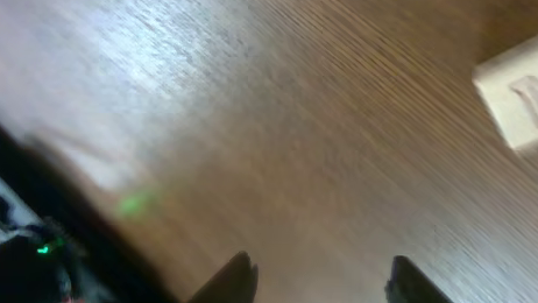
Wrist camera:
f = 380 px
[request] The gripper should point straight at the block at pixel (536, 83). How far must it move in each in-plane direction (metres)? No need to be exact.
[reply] right by 0.07 meters, up by 0.03 meters
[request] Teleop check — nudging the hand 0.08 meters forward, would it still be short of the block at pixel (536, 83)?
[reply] no
